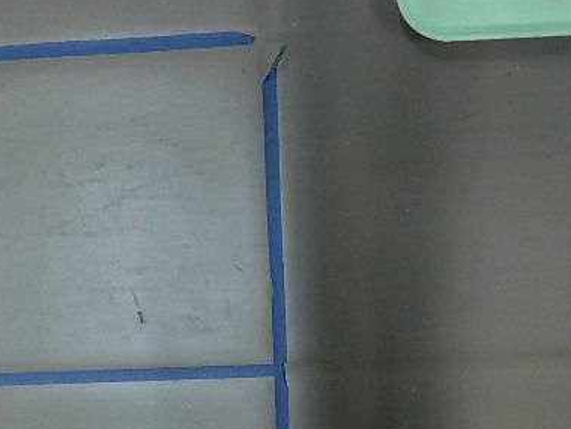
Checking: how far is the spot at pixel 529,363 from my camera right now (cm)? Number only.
52
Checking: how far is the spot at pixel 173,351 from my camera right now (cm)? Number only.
51
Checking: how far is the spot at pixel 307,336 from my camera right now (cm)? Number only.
51
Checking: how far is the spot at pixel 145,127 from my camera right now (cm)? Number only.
48
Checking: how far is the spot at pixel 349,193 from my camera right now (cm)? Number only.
49
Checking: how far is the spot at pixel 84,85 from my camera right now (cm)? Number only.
48
